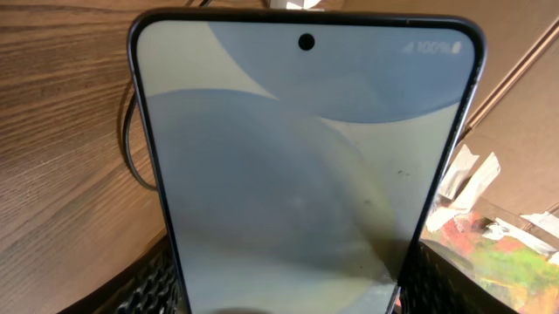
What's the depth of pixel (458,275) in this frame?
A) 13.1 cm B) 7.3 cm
B
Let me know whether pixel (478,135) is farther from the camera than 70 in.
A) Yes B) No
B
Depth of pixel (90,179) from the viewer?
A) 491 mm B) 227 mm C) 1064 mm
B
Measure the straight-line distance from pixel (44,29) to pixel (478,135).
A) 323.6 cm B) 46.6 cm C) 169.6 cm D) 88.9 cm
D
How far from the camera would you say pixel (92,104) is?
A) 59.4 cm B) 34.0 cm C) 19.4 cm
C
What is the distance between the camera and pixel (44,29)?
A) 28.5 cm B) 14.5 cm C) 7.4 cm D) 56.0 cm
B
